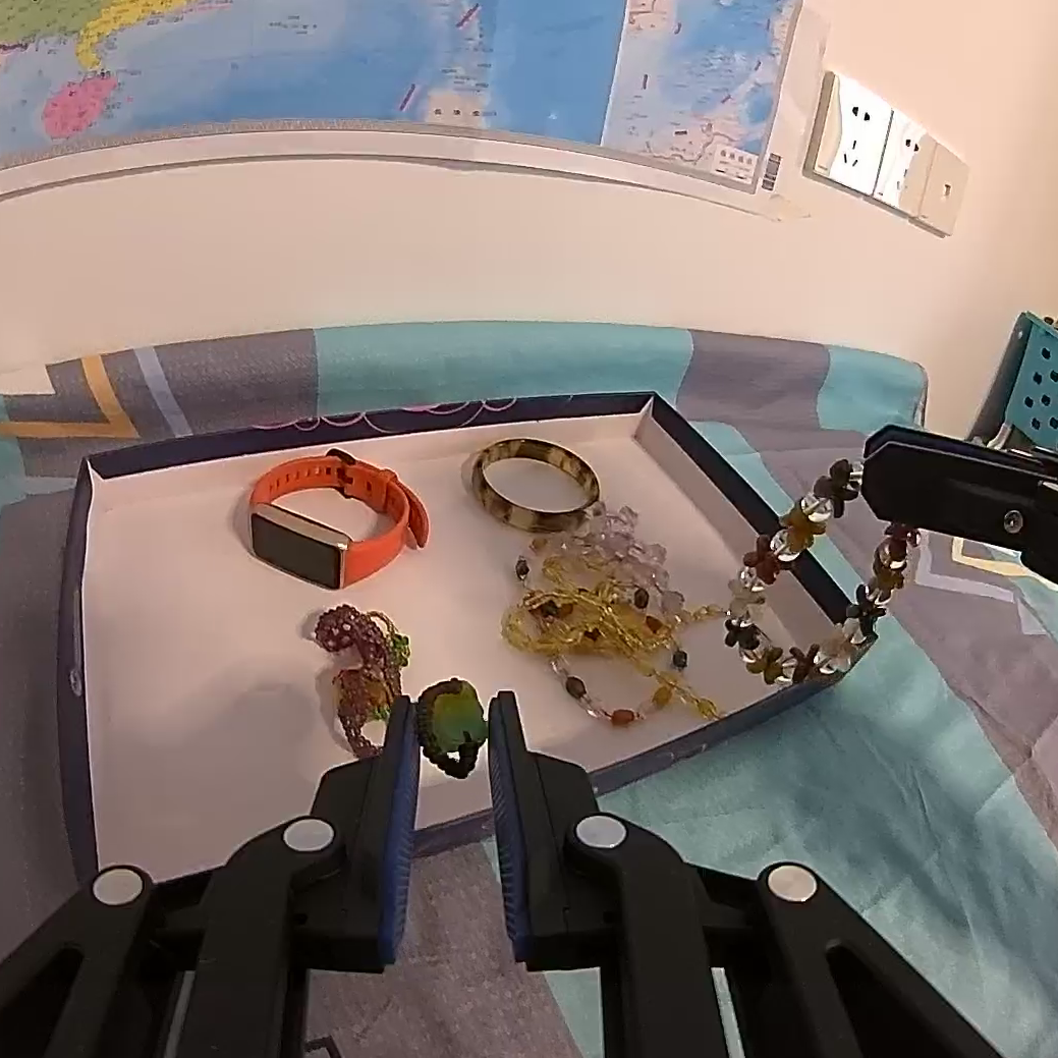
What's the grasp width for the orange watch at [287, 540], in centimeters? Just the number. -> 6.8
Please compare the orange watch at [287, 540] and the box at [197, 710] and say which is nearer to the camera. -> box
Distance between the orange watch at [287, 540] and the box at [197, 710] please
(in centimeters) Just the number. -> 7.2
